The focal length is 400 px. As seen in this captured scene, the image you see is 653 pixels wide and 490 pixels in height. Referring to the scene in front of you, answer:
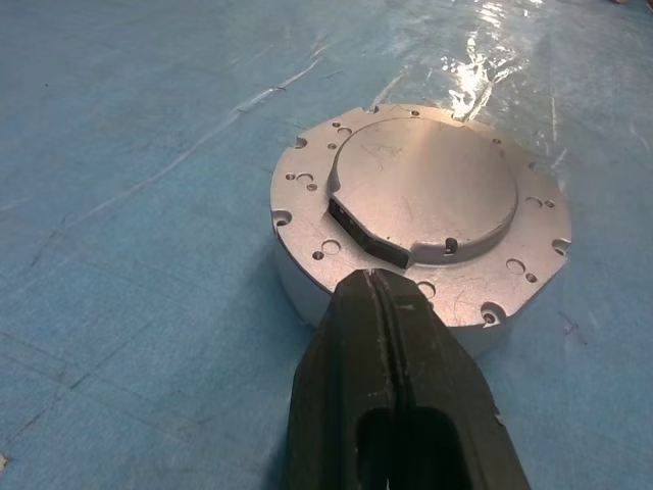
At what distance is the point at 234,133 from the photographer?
218mm

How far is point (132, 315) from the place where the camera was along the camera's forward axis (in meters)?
0.137

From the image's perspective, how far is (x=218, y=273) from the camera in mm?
153

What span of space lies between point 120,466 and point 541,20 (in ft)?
1.677

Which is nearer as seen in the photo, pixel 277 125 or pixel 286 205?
pixel 286 205

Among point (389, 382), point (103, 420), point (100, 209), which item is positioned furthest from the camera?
point (100, 209)

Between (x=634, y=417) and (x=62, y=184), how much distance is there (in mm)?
243

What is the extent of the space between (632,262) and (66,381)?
9.30 inches

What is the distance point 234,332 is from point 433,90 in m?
0.226

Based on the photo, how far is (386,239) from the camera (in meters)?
0.112

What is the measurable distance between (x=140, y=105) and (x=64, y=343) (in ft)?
0.498

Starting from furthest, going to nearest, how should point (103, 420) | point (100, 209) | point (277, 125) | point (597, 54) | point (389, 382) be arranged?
point (597, 54)
point (277, 125)
point (100, 209)
point (103, 420)
point (389, 382)

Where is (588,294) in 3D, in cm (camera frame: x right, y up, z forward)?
(11.4, -1.9, 17.3)

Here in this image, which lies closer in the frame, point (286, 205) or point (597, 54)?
point (286, 205)

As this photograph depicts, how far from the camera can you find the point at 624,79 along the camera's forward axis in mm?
335

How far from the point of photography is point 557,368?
147 millimetres

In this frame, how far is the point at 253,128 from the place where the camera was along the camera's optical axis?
22.4 cm

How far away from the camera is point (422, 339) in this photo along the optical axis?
0.069 metres

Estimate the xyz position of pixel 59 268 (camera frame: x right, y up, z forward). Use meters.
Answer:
(-0.097, -0.007, 0.147)

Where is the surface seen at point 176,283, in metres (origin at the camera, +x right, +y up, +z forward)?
(-0.054, -0.012, 0.148)

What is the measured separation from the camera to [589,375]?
0.147m

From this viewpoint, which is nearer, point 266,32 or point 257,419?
point 257,419

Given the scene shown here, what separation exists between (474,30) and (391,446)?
410 millimetres
